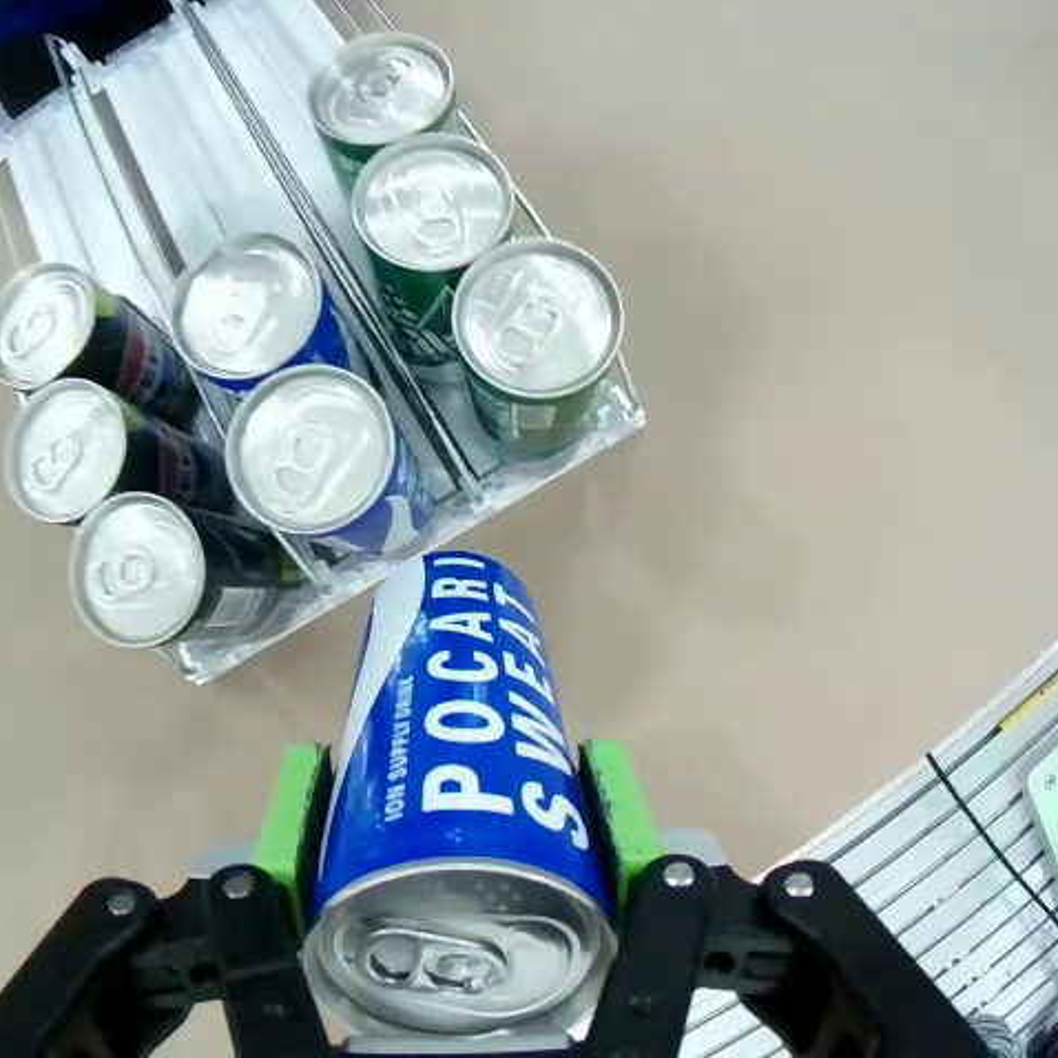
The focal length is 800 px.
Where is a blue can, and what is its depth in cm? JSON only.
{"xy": [251, 315], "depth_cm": 24.2}
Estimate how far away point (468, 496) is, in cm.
36.6
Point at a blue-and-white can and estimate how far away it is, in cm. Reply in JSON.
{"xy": [319, 465], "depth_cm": 23.5}
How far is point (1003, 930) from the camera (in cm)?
44.8
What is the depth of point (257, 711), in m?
0.371
